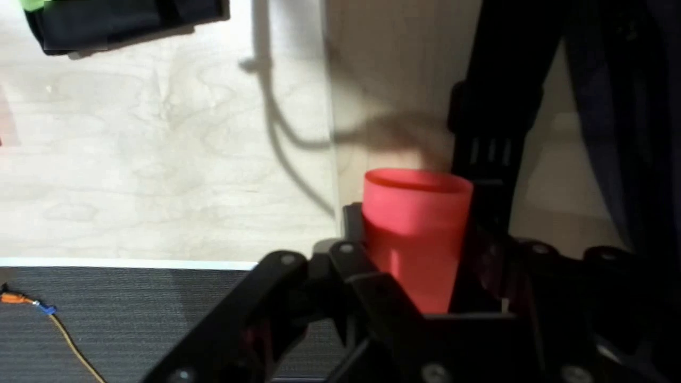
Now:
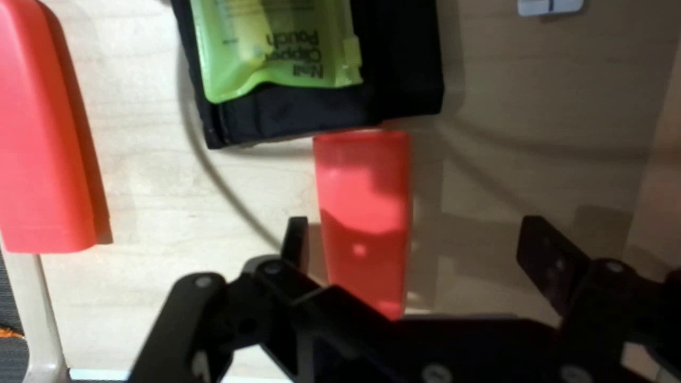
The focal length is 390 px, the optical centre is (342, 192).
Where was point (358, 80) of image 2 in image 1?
out of view
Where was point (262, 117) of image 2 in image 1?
[73, 23]
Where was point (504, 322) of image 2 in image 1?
on the gripper
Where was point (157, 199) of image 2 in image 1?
[28, 105]
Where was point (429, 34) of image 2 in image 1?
out of view
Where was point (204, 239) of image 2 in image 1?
[70, 138]
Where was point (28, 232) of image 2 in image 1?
out of view
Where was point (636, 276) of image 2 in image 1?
on the gripper
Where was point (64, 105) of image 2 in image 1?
out of view
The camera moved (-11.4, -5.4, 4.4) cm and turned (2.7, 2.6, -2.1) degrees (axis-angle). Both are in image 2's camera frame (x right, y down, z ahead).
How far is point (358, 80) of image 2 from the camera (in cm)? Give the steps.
In image 1: out of view, so can't triangulate
Estimated depth ≈ 15.4 cm
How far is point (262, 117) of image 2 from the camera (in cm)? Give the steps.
In image 1: (73, 23)
Lens distortion: small
Corrected for the turn = (73, 23) rotated by (-2.7, -2.6, 2.1) degrees = (58, 29)
Parallax in x = 58 - 262 = -204 px
Pixels from centre = 58 - 342 = -284 px
Depth = (focal length · move right - pixels from centre · move ahead) / parallax = (390 · (-11.4) - (-284) · 4.4) / (-204) = (-4446 - (-1249.6)) / (-204) = -3196.4 / (-204) = 15.7 cm
